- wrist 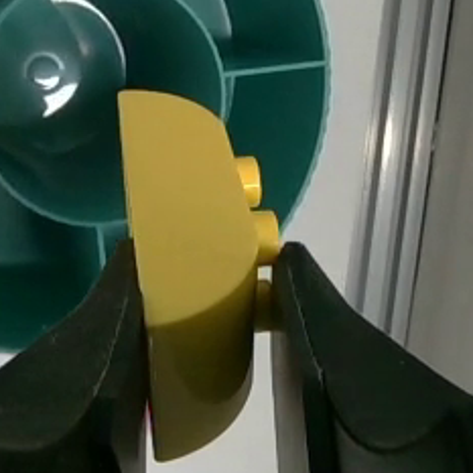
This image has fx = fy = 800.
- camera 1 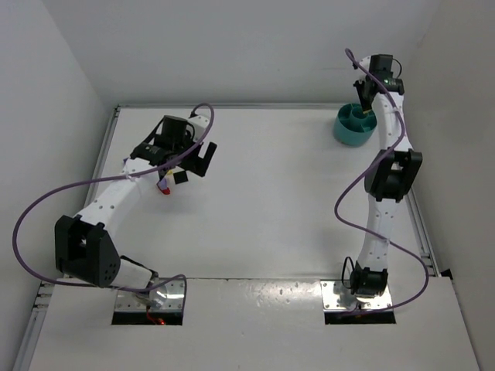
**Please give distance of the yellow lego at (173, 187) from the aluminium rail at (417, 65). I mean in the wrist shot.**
10.7 in.

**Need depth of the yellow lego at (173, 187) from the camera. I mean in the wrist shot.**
5.3 in.

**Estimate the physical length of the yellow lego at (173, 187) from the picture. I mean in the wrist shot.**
2.2 in.

